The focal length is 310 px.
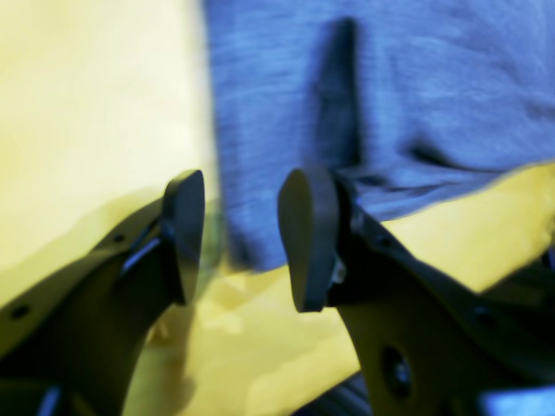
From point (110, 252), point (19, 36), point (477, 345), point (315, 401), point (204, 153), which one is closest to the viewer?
point (477, 345)

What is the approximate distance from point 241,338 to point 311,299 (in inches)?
3.61

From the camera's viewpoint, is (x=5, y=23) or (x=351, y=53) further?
(x=351, y=53)

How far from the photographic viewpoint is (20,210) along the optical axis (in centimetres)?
10.7

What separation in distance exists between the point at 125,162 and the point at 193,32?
6.5 cm

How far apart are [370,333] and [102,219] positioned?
4.23 inches

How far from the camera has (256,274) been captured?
0.168 metres

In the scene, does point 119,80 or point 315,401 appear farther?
point 315,401

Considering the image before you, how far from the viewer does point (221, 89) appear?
0.474ft

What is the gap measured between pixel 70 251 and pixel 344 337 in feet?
0.566

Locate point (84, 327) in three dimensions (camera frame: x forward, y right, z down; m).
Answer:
(0.060, -0.039, 0.024)

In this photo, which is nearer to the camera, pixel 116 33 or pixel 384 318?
pixel 384 318

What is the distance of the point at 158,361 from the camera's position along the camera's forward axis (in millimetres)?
141

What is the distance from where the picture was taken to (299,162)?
17.1 cm

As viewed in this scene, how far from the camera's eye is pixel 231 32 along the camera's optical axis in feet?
0.473

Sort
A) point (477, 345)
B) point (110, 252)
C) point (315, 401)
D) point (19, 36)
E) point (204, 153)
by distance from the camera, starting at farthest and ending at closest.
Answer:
point (315, 401) → point (204, 153) → point (19, 36) → point (110, 252) → point (477, 345)

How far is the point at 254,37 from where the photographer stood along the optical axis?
15.1 cm

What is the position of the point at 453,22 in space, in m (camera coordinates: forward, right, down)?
(0.254, 0.137, -0.145)

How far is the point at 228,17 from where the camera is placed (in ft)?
0.468

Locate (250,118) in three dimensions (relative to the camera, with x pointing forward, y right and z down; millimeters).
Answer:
(153, -14, -43)

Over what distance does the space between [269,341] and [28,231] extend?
0.129 metres

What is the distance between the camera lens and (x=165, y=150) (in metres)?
0.134
